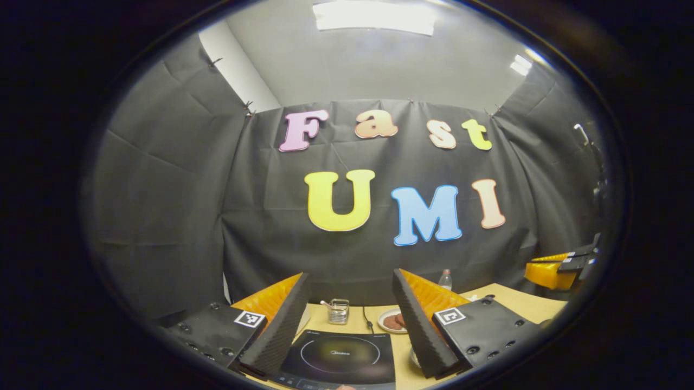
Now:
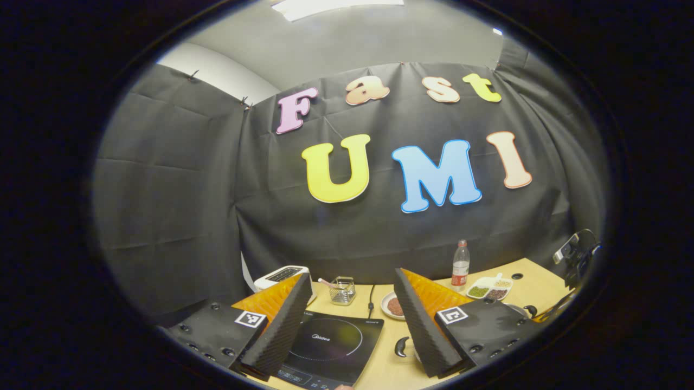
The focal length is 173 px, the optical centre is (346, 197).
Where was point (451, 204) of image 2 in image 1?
[436, 240]
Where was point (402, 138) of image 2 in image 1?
[401, 178]
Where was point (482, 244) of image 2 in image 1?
[458, 273]
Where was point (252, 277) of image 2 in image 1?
[232, 296]
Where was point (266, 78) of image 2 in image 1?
[270, 86]
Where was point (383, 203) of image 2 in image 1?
[378, 235]
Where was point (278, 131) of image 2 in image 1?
[282, 148]
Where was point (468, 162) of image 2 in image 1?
[454, 206]
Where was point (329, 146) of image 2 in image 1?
[335, 176]
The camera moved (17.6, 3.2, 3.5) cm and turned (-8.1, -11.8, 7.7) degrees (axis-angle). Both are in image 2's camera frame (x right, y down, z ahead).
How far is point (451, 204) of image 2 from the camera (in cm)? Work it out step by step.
In image 1: (436, 240)
Lens distortion: too large to triangulate
Depth: about 64.5 cm
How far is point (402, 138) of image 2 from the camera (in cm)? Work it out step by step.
In image 1: (401, 178)
Lens distortion: too large to triangulate
Depth: about 73.9 cm
